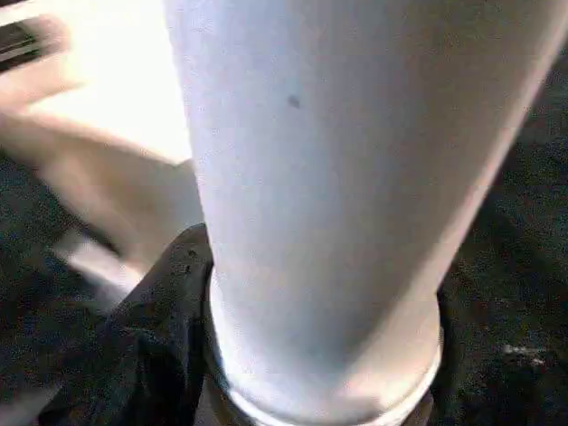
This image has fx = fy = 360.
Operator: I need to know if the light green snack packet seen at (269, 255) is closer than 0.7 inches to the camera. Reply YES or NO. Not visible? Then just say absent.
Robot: absent
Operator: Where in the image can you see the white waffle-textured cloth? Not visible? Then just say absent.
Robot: absent
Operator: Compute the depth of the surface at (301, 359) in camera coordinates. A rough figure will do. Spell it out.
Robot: Three inches.
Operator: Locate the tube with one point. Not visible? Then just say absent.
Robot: (340, 178)
